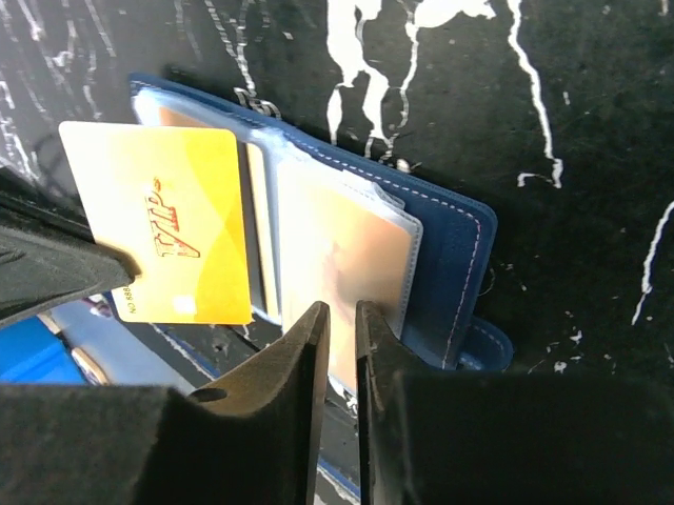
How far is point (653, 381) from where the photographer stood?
11.0 cm

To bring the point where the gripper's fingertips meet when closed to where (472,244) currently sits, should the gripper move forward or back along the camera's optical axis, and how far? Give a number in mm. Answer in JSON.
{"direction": "back", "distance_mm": 28}

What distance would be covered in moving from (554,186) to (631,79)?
0.089ft

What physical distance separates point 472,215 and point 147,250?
121 mm

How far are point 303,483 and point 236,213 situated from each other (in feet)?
0.33

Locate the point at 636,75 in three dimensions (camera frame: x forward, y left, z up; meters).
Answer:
(0.082, -0.056, 0.033)

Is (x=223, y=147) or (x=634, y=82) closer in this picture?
(x=634, y=82)

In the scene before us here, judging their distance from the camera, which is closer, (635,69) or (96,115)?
(635,69)

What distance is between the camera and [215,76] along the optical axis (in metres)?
0.17

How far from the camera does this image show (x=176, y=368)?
0.40 meters

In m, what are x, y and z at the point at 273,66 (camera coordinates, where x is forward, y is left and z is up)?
(0.144, 0.020, 0.058)

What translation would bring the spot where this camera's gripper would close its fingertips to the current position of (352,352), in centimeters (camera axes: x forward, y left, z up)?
(2.7, -0.5, -2.0)

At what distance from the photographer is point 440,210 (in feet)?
0.40

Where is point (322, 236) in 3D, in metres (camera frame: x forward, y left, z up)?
(0.156, 0.005, 0.006)

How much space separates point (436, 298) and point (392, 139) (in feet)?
0.16

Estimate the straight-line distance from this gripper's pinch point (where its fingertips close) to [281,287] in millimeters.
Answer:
46

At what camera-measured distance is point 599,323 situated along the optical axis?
11.2 centimetres

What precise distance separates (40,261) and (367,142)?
0.12 m

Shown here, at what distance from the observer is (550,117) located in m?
0.10

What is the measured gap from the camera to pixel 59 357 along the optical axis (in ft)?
2.44

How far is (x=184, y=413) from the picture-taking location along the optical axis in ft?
0.13

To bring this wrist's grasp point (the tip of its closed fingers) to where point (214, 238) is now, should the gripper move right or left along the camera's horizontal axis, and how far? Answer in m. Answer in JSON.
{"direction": "left", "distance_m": 0.047}

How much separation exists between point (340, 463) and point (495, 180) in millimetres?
221

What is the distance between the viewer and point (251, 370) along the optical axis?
8.9 centimetres

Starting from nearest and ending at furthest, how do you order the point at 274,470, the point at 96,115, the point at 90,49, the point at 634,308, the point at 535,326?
1. the point at 274,470
2. the point at 634,308
3. the point at 535,326
4. the point at 90,49
5. the point at 96,115

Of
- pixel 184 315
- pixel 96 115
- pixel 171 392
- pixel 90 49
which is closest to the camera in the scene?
pixel 171 392

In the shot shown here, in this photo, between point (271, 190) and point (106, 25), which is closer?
point (271, 190)
